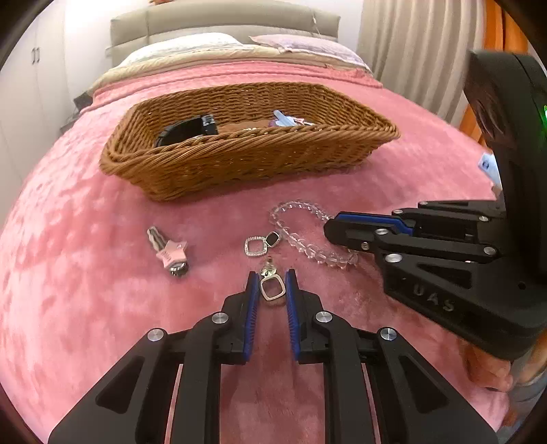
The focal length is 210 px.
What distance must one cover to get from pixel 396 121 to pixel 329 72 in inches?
32.15

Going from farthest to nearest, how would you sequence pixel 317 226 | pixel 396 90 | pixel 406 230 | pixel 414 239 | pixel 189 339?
pixel 396 90 > pixel 317 226 > pixel 406 230 > pixel 414 239 > pixel 189 339

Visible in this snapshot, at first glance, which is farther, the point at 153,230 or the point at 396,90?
the point at 396,90

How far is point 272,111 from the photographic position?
277mm

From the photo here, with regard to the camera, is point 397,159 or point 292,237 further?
point 397,159

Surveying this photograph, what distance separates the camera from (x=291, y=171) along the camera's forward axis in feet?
0.653

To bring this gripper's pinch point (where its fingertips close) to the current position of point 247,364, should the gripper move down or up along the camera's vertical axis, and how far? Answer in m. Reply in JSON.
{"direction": "down", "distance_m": 0.037}

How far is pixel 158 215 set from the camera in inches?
6.08

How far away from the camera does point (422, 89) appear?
3.804 ft

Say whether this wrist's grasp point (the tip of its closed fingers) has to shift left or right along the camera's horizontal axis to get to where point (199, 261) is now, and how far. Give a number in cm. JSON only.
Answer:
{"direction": "left", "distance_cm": 4.9}

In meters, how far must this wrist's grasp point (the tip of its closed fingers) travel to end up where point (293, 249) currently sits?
0.027

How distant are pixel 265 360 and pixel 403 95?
2177 millimetres

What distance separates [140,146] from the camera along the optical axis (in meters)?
0.170

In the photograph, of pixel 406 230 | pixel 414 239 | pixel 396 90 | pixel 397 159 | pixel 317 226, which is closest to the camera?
pixel 414 239

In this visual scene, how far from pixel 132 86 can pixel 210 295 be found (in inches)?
37.79

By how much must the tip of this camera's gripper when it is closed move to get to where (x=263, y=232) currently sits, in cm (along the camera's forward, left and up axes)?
(2.1, 0.8, 3.0)

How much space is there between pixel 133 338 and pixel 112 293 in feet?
0.121

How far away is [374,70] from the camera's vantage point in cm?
155.9

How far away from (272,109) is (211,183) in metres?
0.177

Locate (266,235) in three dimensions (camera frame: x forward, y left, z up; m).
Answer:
(0.150, 0.005, -0.006)

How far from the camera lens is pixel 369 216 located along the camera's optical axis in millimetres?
132

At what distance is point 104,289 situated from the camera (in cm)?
10.5

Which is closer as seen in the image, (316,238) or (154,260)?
(154,260)

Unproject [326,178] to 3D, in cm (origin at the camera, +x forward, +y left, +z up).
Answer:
(20.3, -5.2, 4.7)

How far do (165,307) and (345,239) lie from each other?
0.124 meters

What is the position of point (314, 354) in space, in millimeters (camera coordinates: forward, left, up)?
(65, -15, -46)

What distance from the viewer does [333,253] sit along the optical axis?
14.3 centimetres
